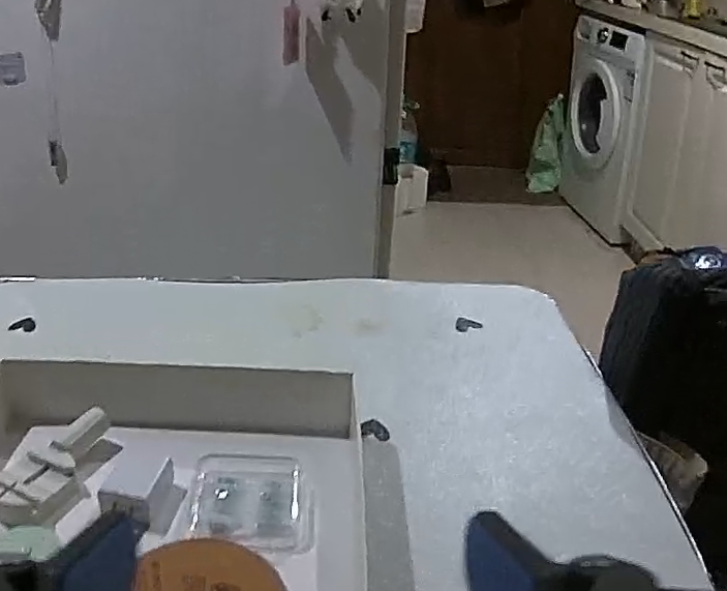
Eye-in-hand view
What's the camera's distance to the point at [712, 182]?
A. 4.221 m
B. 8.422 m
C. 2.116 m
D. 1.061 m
C
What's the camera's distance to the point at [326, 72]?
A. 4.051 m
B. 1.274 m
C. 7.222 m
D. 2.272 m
B
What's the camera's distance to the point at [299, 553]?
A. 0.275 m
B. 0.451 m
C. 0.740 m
B
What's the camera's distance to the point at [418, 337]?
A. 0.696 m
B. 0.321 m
A
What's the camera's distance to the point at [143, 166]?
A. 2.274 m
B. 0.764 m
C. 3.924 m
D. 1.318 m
D
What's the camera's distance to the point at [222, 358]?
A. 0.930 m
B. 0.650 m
B
